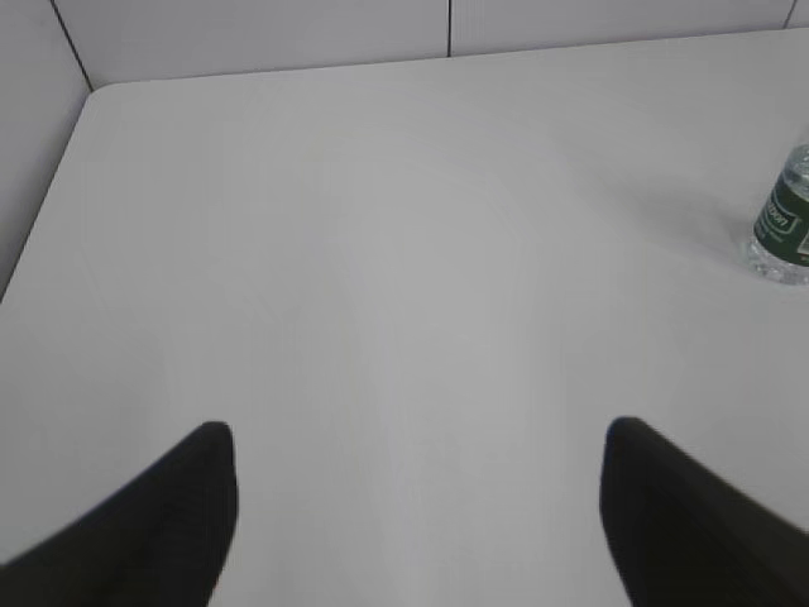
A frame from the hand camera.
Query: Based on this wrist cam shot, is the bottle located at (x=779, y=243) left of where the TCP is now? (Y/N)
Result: N
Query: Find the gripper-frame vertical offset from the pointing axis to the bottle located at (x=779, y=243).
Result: down: 5.4 cm
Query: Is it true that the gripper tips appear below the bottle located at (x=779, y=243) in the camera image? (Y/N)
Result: Y
